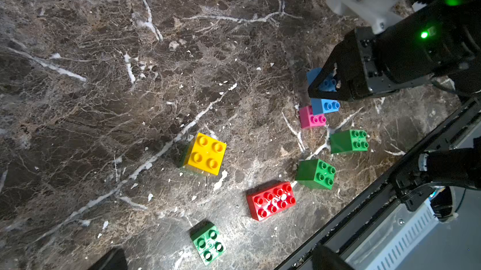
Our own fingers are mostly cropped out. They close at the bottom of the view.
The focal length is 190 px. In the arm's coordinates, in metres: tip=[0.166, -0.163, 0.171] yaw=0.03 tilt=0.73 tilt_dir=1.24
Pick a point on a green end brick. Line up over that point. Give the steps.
Green end brick: pixel (206, 239)
Spot straight below the gripper: (178, 214)
Gap right in the image ≈ 0.031 m
Gap up in the image ≈ -0.026 m
Image right, in the arm's axes = (cos(yaw), sin(yaw)) = (cos(0.03), sin(0.03)) = (1.000, 0.030)
Image up, in the arm's axes = (-sin(yaw), cos(yaw)) = (-0.030, 1.000)
Move = gap right × image right + gap up × image up = 0.031 × (1.000, 0.030) + (-0.026) × (-0.030, 1.000) = (0.032, -0.025) m
Target = tip + move = (0.166, -0.163) + (0.032, -0.025) = (0.198, -0.188) m
Length of the move = √(0.032² + (-0.025)²) = 0.041 m
Lined up to begin with (within 0.02 m)? 0.041 ≥ 0.02, so no
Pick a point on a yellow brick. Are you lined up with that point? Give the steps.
Yellow brick: pixel (204, 156)
Spot straight below the gripper: (178, 214)
Gap right in the image ≈ 0.014 m
Gap up in the image ≈ 0.059 m
Image right, in the arm's axes = (cos(yaw), sin(yaw)) = (cos(0.03), sin(0.03)) = (1.000, 0.030)
Image up, in the arm's axes = (-sin(yaw), cos(yaw)) = (-0.030, 1.000)
Move = gap right × image right + gap up × image up = 0.014 × (1.000, 0.030) + 0.059 × (-0.030, 1.000) = (0.012, 0.059) m
Target = tip + move = (0.166, -0.163) + (0.012, 0.059) = (0.178, -0.104) m
Length of the move = √(0.012² + 0.059²) = 0.060 m
Lined up (within 0.02 m)? 0.060 ≥ 0.02, so no
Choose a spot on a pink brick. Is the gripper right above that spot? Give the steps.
Pink brick: pixel (310, 120)
Spot straight below the gripper: (178, 214)
Gap right in the image ≈ 0.199 m
Gap up in the image ≈ 0.128 m
Image right, in the arm's axes = (cos(yaw), sin(yaw)) = (cos(0.03), sin(0.03)) = (1.000, 0.030)
Image up, in the arm's axes = (-sin(yaw), cos(yaw)) = (-0.030, 1.000)
Move = gap right × image right + gap up × image up = 0.199 × (1.000, 0.030) + 0.128 × (-0.030, 1.000) = (0.195, 0.134) m
Target = tip + move = (0.166, -0.163) + (0.195, 0.134) = (0.361, -0.029) m
Length of the move = √(0.195² + 0.134²) = 0.237 m
Lined up (within 0.02 m)? 0.237 ≥ 0.02, so no
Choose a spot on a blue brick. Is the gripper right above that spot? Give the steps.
Blue brick: pixel (321, 105)
Spot straight below the gripper: (178, 214)
Gap right in the image ≈ 0.194 m
Gap up in the image ≈ 0.138 m
Image right, in the arm's axes = (cos(yaw), sin(yaw)) = (cos(0.03), sin(0.03)) = (1.000, 0.030)
Image up, in the arm's axes = (-sin(yaw), cos(yaw)) = (-0.030, 1.000)
Move = gap right × image right + gap up × image up = 0.194 × (1.000, 0.030) + 0.138 × (-0.030, 1.000) = (0.190, 0.144) m
Target = tip + move = (0.166, -0.163) + (0.190, 0.144) = (0.356, -0.019) m
Length of the move = √(0.190² + 0.144²) = 0.238 m
Lined up (within 0.02 m)? 0.238 ≥ 0.02, so no
